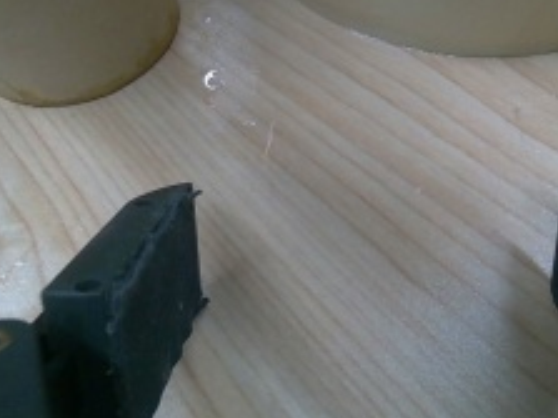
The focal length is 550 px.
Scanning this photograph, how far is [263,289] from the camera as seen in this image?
10.8cm

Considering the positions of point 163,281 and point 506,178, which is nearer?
point 163,281

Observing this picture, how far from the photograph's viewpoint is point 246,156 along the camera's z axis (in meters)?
0.121

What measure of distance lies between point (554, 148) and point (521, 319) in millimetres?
41

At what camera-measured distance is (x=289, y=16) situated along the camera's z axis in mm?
140

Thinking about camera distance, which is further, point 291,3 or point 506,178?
point 291,3

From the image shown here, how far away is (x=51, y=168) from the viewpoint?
12.4cm

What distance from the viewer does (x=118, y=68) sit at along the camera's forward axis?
12.8 cm

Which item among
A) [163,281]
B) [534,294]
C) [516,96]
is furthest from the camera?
[516,96]

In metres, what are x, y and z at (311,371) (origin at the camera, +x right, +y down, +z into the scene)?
(0.006, 0.029, 0.100)

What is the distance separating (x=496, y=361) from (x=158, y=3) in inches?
4.17

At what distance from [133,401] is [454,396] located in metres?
0.057

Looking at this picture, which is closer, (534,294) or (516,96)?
(534,294)

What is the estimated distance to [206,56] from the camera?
13.6 centimetres

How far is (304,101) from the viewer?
12.7 cm

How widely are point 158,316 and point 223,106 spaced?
65mm

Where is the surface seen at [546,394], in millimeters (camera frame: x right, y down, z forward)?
(47, 33, 94)

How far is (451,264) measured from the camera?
106 millimetres

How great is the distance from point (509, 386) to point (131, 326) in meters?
0.067

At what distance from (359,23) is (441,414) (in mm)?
92

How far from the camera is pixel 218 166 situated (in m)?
0.121

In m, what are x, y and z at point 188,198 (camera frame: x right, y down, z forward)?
(-0.014, -0.002, 0.090)

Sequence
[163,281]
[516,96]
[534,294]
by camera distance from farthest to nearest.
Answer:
[516,96], [534,294], [163,281]
